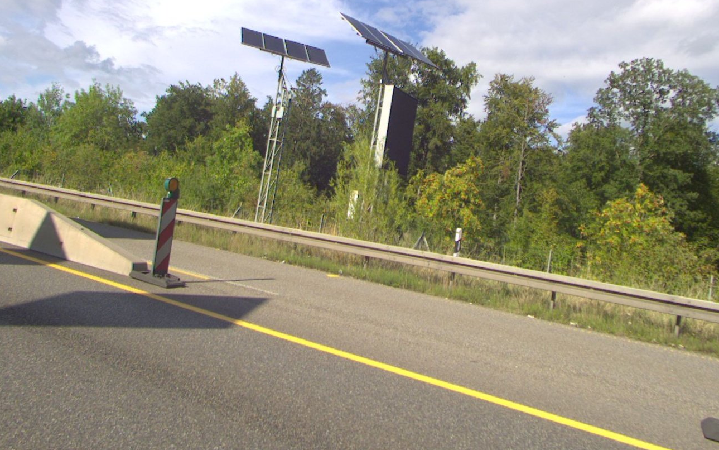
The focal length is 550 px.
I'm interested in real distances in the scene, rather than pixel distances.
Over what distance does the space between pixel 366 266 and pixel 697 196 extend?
58020 millimetres

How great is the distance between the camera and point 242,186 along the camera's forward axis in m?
29.0

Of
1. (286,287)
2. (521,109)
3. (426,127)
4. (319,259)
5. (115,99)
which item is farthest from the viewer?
(426,127)

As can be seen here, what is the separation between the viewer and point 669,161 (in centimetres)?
6783

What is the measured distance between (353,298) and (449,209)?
14032 millimetres

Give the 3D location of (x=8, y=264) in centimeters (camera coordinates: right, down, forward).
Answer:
(-500, 54, 776)

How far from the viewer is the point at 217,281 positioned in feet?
28.9

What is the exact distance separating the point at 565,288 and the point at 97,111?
5158 cm

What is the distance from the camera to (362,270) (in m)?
11.8

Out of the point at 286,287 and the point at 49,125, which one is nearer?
the point at 286,287

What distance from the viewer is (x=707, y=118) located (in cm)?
5775

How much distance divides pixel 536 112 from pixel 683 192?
1761 cm

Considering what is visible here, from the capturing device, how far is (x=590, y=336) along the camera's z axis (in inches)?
333

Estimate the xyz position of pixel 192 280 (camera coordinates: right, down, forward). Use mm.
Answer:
(-2627, 833, 8652)

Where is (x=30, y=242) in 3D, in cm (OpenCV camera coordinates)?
(-563, 28, 933)

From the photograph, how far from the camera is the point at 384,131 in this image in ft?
45.7

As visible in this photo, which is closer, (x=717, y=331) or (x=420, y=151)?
(x=717, y=331)

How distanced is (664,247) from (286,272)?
51.4ft

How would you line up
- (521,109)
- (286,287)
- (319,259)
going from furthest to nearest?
(521,109), (319,259), (286,287)

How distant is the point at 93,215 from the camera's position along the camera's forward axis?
16365 mm

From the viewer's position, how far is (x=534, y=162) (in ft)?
192

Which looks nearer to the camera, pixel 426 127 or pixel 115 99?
pixel 115 99

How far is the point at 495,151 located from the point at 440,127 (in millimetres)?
11741
